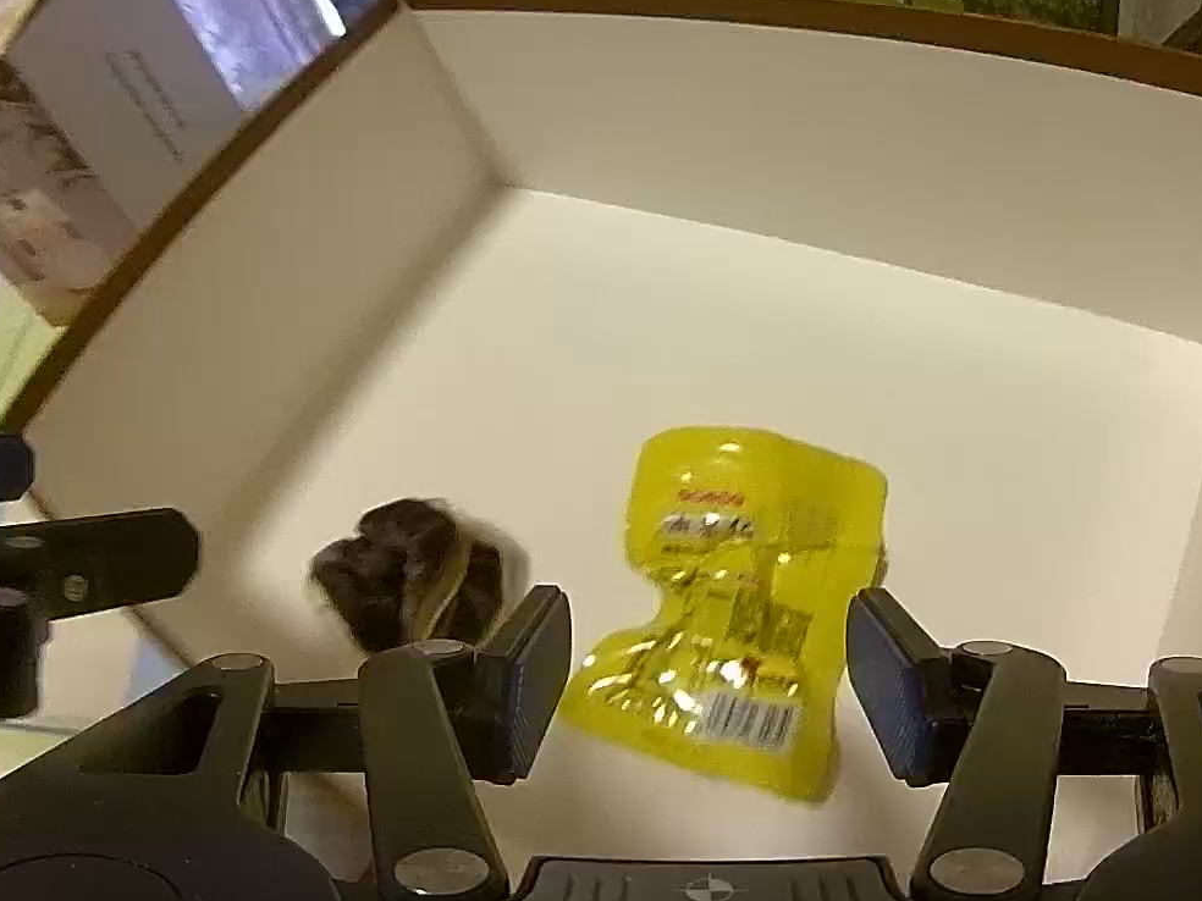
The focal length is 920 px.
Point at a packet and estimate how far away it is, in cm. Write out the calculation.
Pixel: (754, 534)
Opposite edges: (688, 767), (791, 439)
Span in the image = sqrt((791 - 688)^2 + (767 - 439)^2) = 344 px
True span ≈ 10.3 cm
Depth = focal length * true span / span in the image = 920 * 10.3 / 344 = 27.5 cm
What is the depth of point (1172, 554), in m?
0.25
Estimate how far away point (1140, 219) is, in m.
0.26
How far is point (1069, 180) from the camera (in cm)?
26.1
